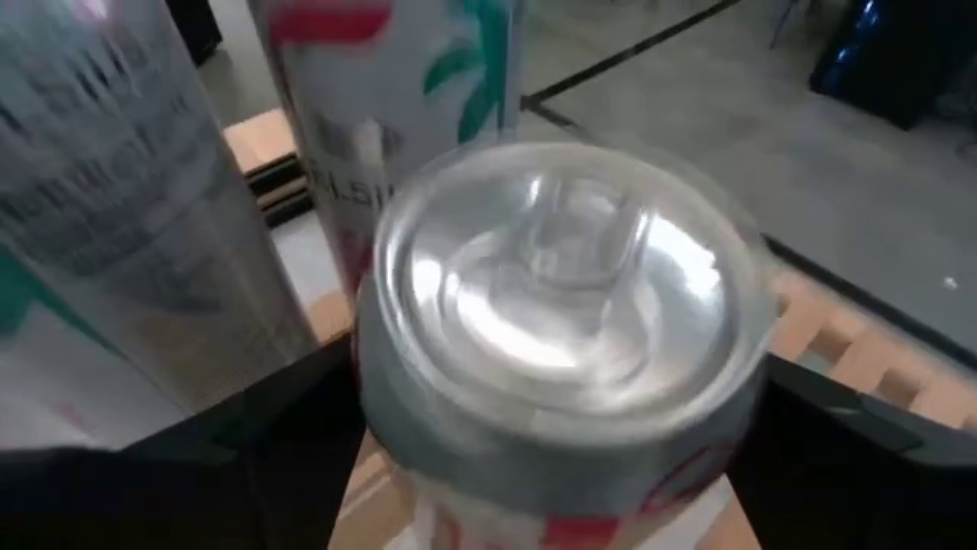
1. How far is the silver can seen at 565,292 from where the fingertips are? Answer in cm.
4.6
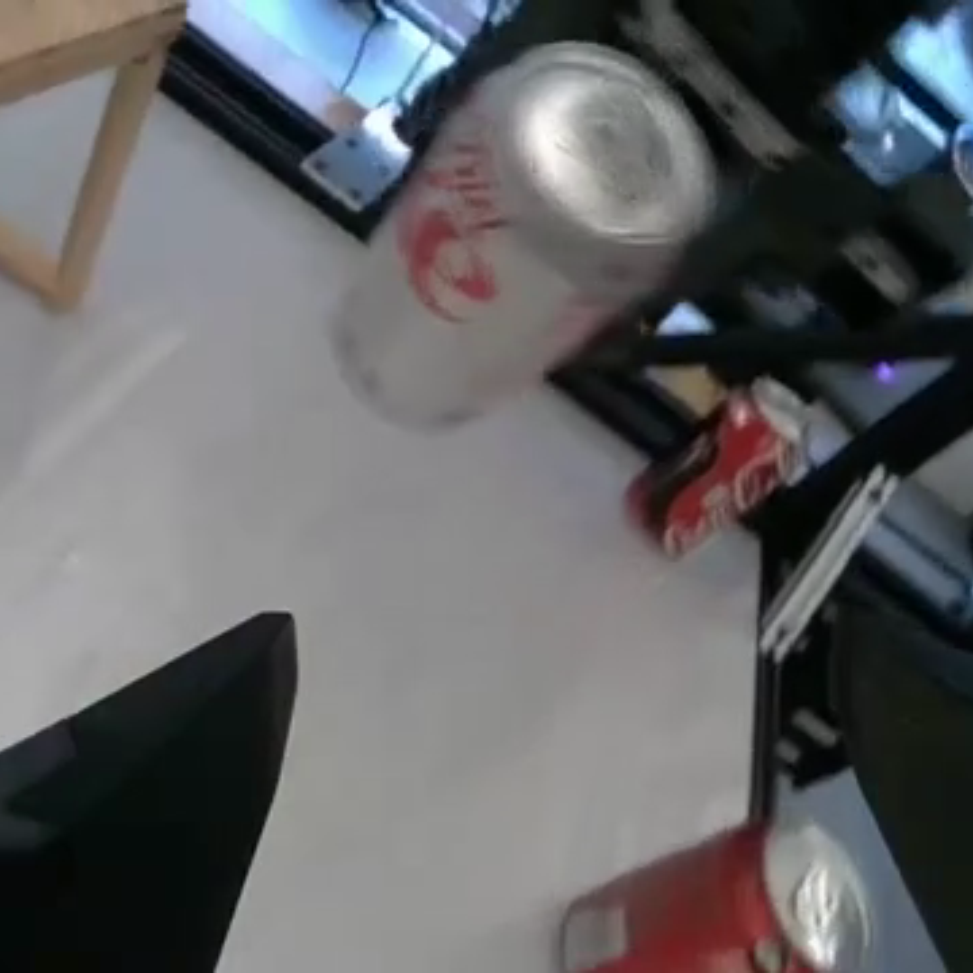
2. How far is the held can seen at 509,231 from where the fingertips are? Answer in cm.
12.2
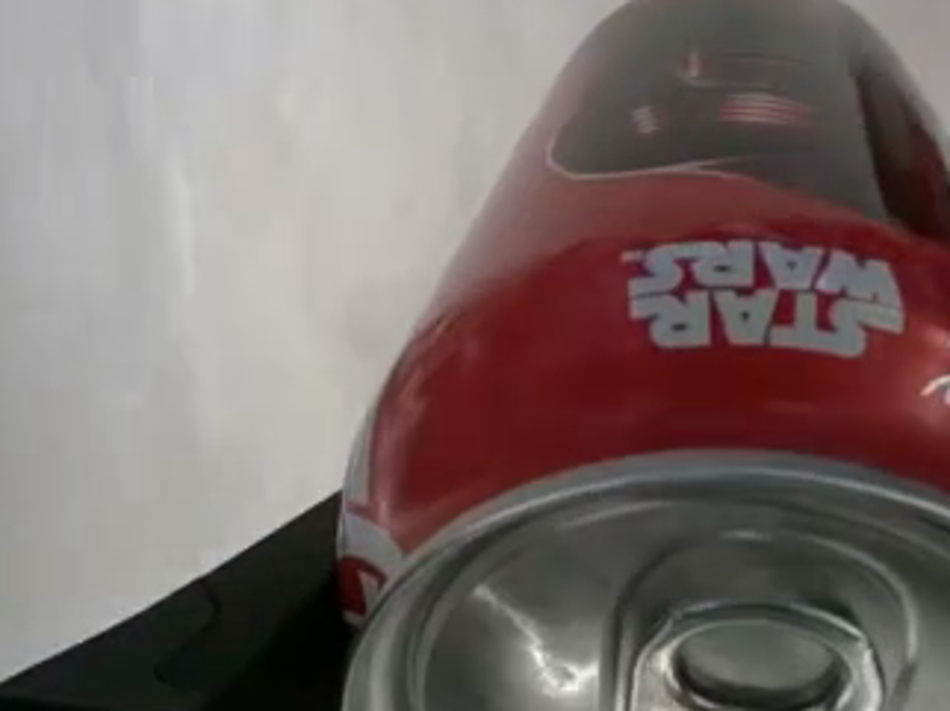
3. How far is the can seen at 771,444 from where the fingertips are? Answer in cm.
5.2
